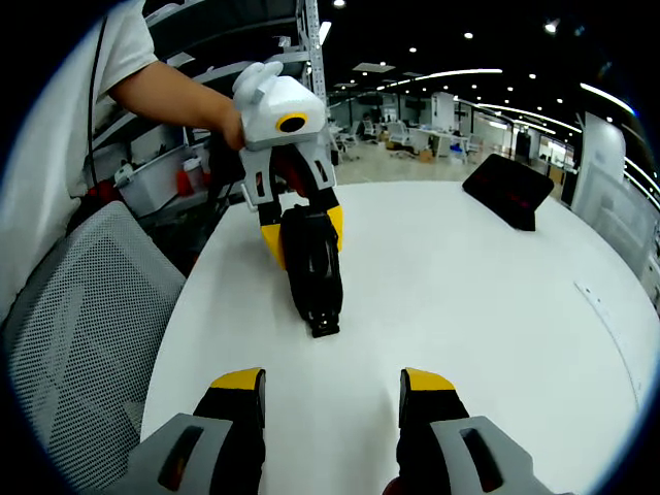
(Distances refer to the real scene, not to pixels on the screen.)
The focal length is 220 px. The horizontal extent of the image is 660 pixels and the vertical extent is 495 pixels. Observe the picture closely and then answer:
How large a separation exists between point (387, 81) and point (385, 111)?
2.918 feet

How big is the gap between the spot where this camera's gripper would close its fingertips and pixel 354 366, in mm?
43

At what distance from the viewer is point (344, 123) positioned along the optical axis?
473.4cm

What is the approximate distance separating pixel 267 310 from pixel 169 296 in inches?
6.55

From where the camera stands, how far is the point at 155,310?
8.33 inches

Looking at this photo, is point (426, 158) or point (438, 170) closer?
point (438, 170)

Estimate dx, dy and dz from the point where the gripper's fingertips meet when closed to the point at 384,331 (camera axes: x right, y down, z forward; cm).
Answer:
(4.2, 0.0, 5.9)

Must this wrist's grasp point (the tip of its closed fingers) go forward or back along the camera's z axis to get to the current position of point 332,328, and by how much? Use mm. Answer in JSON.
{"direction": "forward", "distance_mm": 59}

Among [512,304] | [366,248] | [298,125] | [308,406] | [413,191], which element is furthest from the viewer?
[413,191]

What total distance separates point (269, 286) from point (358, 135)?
5456 mm

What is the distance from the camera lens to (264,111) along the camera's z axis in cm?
13.8

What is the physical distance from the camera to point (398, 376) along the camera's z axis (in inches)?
5.84

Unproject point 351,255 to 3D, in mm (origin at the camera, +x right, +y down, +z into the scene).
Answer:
(23, -9, 279)

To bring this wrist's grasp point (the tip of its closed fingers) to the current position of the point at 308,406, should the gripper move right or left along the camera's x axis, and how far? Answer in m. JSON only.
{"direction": "left", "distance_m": 0.022}

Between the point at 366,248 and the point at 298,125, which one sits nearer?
the point at 298,125

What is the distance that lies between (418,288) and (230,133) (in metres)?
0.270

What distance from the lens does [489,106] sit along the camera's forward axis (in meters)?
3.309

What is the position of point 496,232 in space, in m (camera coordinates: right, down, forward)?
(0.284, -0.051, 0.300)

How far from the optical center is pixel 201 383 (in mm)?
146

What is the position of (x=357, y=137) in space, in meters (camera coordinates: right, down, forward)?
(0.587, -3.015, 4.666)

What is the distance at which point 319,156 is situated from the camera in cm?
21.2

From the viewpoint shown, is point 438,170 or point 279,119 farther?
point 438,170

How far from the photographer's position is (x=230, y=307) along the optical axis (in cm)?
22.0

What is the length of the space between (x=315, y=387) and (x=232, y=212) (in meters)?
0.414

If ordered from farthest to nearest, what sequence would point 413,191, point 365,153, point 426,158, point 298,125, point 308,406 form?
point 365,153
point 426,158
point 413,191
point 298,125
point 308,406

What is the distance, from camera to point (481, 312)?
18.3cm

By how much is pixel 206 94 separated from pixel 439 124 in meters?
5.851
